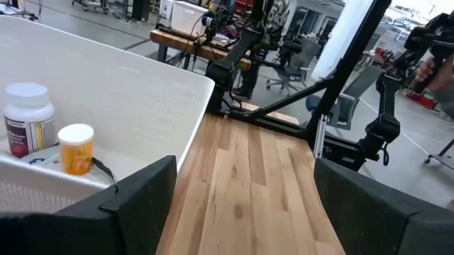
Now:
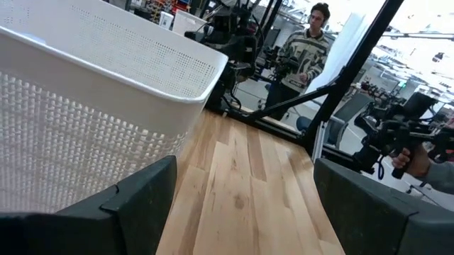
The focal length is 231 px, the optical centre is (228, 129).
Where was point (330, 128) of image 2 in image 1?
[341, 106]
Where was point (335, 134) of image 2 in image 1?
[345, 111]
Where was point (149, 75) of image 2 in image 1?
[144, 103]
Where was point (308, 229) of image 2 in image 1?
[305, 231]
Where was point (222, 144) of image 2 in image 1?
[223, 150]
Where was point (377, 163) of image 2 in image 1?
[381, 150]
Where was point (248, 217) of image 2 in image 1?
[247, 226]
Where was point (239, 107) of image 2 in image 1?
[240, 105]
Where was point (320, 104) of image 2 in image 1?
[320, 98]
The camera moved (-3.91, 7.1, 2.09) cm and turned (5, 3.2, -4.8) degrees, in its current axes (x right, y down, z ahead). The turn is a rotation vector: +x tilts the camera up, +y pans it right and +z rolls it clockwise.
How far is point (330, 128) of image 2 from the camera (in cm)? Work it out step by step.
Match in image 1: (341, 106)
Lens distortion: small
With the camera's turn undone = (341, 106) rotated by (-5, -3.2, 4.8) degrees = (326, 135)
Shift in y = 135 - 128 = 7 px, too small to triangulate
Depth by eye ≈ 239.0 cm
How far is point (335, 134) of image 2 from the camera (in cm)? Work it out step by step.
Match in image 1: (345, 111)
Lens distortion: small
With the camera's turn undone = (345, 111) rotated by (-5, -3.2, 4.8) degrees = (329, 140)
Shift in x = 329 - 335 = -6 px, too small to triangulate
Depth by eye ≈ 241.4 cm
